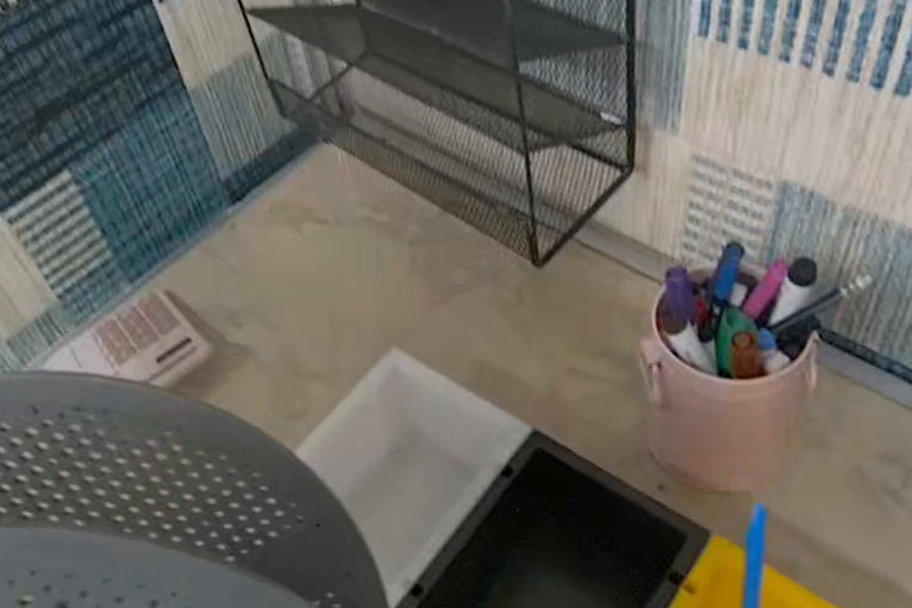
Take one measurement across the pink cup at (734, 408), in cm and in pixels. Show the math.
True span: about 9.4 cm
Opposite edges: (647, 391), (797, 421)
Span in the image = sqrt((797 - 647)^2 + (421 - 391)^2) = 153 px
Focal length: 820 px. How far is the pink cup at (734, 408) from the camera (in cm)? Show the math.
Depth = focal length * true span / span in the image = 820 * 9.4 / 153 = 50.4 cm
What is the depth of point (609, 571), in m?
0.54
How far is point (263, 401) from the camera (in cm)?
67.8
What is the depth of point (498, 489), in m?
0.50
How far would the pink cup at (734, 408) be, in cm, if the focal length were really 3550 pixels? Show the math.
Depth = focal length * true span / span in the image = 3550 * 9.4 / 153 = 218.1 cm
